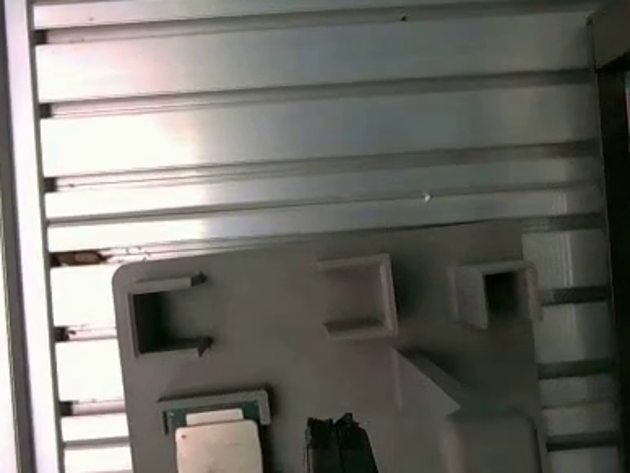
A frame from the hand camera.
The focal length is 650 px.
Estimate how far the cpu at [218, 457] lies from the grey fixture plate at [317, 368] in the physical scene.
(1) 13.3 centimetres (2) 18.8 centimetres (3) 9.5 centimetres (4) 6.7 centimetres
Answer: (4) 6.7 centimetres
Estimate how far the point at [445, 96] lies from the point at [385, 306] in the physical scene.
(1) 12.3 centimetres (2) 5.9 centimetres
Answer: (1) 12.3 centimetres
Estimate how far the point at [577, 38] lies from the point at [104, 36] in the physical scene.
(1) 25.6 centimetres (2) 15.7 centimetres (3) 5.9 centimetres (4) 9.6 centimetres
Answer: (1) 25.6 centimetres
Estimate how far the point at [88, 283] lies from the point at [125, 238] in the physical scene.
(1) 3.1 centimetres (2) 4.8 centimetres (3) 7.5 centimetres
Answer: (1) 3.1 centimetres
Guess how far the grey fixture plate at [317, 368] is from the lens.
(1) 123.5 centimetres (2) 64.7 centimetres (3) 17.7 centimetres (4) 33.9 centimetres
Answer: (4) 33.9 centimetres
How far away from the viewer does the cpu at [218, 457] sit?
(1) 60.7 centimetres (2) 16.9 centimetres (3) 32.1 centimetres
Answer: (3) 32.1 centimetres
From the camera, how far is the point at [445, 96]?
(1) 58.0 centimetres (2) 20.9 centimetres (3) 96.6 centimetres (4) 34.9 centimetres
Answer: (4) 34.9 centimetres
